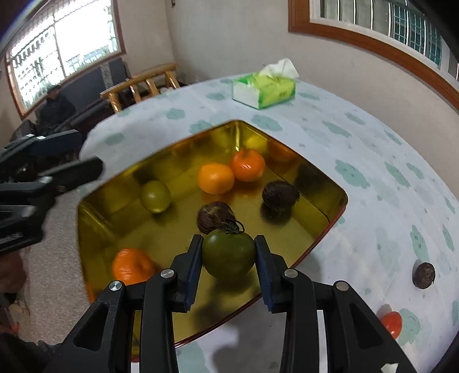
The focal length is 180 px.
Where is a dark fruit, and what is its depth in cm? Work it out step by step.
Position in the image: (215, 215)
Edge pixels: (196, 220), (233, 214)
Apparent size = √((233 - 196)² + (220 - 214)²) = 37 px
Physical size ≈ 3.5 cm
Depth = focal length · physical size / apparent size = 180 · 3.5 / 37 = 17.0 cm
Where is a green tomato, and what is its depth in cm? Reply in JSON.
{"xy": [228, 254], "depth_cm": 10.1}
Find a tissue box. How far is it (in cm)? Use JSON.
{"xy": [258, 91], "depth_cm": 31.5}
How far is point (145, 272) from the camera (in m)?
0.126
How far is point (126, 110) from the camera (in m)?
0.425
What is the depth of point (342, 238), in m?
0.161
